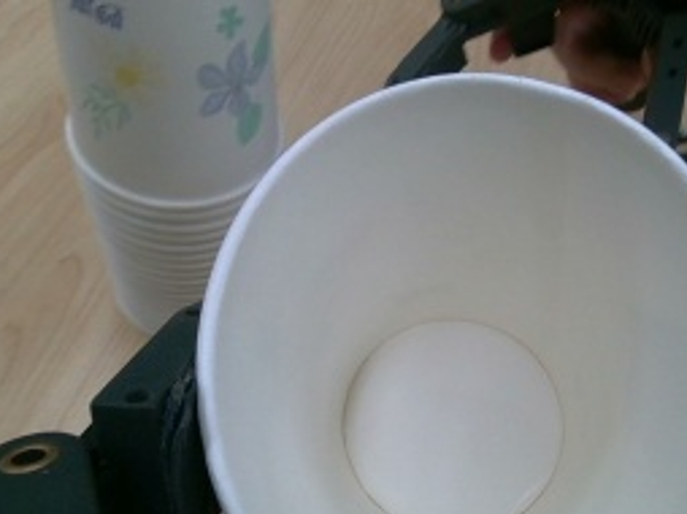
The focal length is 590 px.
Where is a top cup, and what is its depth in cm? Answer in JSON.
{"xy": [166, 60], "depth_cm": 15.3}
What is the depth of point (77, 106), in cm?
17.2
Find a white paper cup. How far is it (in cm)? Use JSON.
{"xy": [480, 358], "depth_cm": 12.5}
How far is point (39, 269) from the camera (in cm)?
27.1
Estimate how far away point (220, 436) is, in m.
0.07
